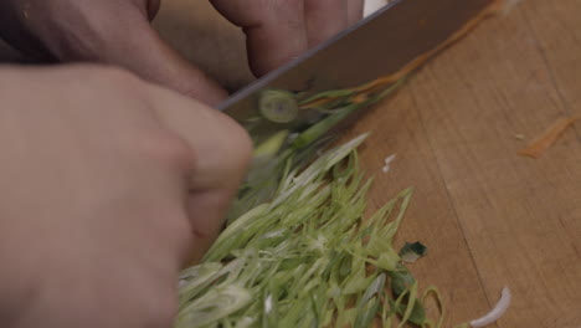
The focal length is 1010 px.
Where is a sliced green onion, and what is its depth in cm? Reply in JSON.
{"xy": [278, 106], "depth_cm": 32.4}
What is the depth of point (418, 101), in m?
0.380
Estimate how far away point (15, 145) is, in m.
0.203
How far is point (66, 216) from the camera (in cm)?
20.7
